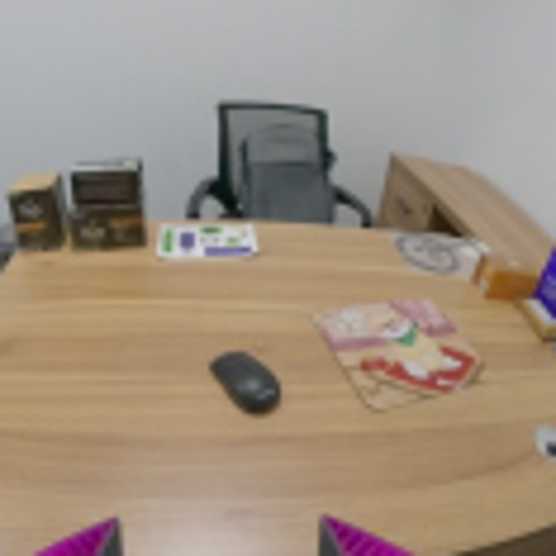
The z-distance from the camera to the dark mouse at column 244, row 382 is 50.6 centimeters.
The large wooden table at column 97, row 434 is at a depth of 43.9 centimeters.
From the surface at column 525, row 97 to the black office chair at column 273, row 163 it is 111.6 centimeters.
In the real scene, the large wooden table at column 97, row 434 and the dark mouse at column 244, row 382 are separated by 19.5 centimeters, point to point.
